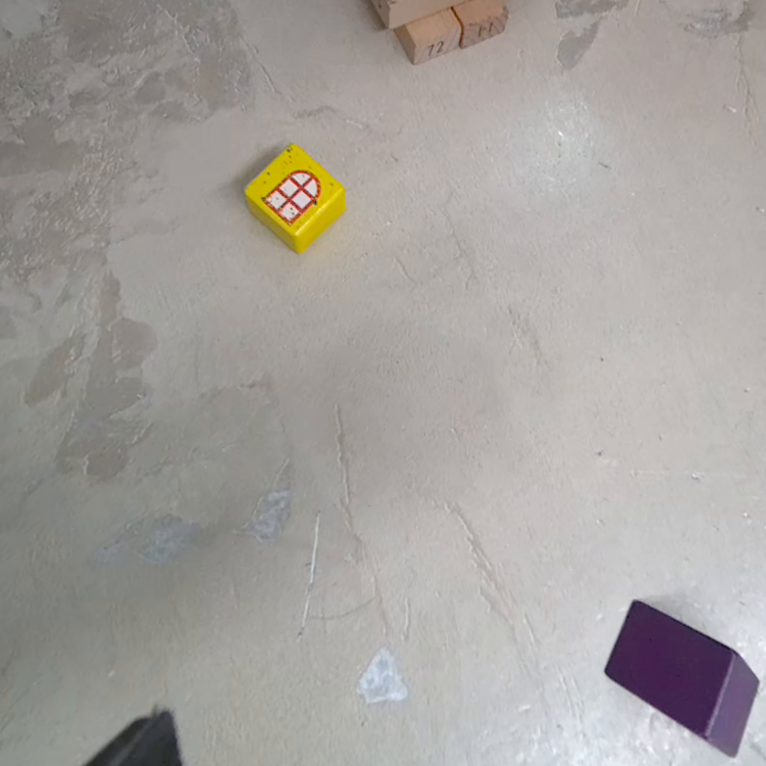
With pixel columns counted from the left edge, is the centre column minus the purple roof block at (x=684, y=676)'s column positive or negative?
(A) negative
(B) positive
(A) negative

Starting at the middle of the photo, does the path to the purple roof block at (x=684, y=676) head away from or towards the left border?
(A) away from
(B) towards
(A) away from

